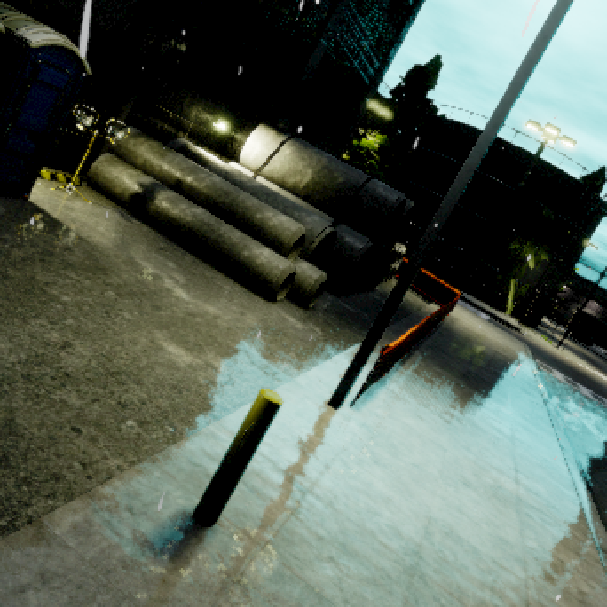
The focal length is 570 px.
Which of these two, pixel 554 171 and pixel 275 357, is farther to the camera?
pixel 554 171

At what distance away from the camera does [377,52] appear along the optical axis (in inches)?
1054

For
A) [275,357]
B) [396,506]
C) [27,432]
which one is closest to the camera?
[27,432]

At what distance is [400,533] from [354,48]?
74.8ft

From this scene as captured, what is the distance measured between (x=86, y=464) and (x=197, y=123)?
14.5 m

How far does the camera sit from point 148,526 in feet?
14.6

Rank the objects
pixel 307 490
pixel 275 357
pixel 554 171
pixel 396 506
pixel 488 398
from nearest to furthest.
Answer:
1. pixel 307 490
2. pixel 396 506
3. pixel 275 357
4. pixel 488 398
5. pixel 554 171

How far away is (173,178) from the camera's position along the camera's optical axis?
545 inches

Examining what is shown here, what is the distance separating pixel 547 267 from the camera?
1800 inches

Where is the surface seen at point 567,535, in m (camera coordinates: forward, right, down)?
(8.57, 3.90, 3.36)

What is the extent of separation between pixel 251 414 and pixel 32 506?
166 centimetres

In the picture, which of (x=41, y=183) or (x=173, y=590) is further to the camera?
(x=41, y=183)

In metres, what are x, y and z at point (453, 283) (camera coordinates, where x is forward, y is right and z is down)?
(45.70, 12.25, -1.86)

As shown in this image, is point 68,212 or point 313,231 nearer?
point 68,212

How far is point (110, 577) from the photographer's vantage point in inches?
153

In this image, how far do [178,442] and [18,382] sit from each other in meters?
1.59

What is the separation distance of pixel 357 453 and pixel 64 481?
12.7 ft

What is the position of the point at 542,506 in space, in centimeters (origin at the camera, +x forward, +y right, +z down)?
(914, 378, 314)

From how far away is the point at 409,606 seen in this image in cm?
518

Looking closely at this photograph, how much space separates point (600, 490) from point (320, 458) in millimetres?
9031

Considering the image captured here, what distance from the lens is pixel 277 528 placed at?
5.24 m

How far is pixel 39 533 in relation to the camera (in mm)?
3918

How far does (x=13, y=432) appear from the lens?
488cm
